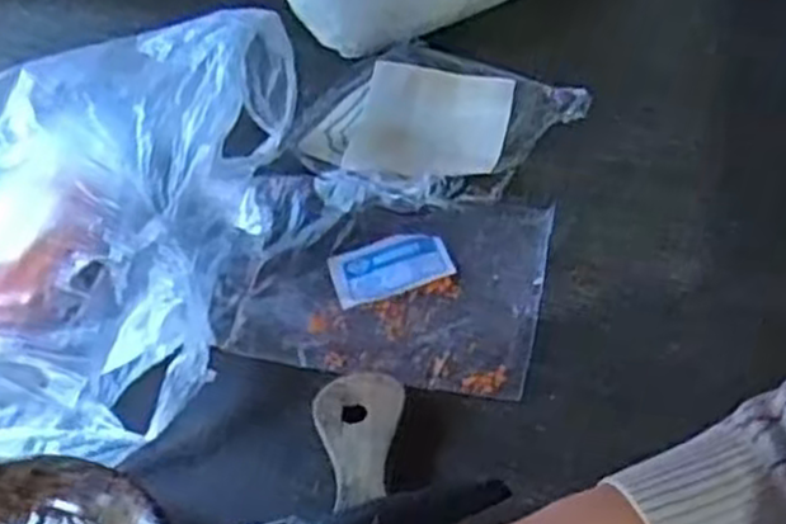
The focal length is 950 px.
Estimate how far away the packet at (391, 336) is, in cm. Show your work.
Endpoints: (250, 277), (538, 320)
True size ~ 17.2 cm
Size in pixels = sqrt((538 - 250)**2 + (320 - 277)**2) = 291 px
Depth = focal length * true size / size in pixels = 950 * 17.2 / 291 = 56.2 cm
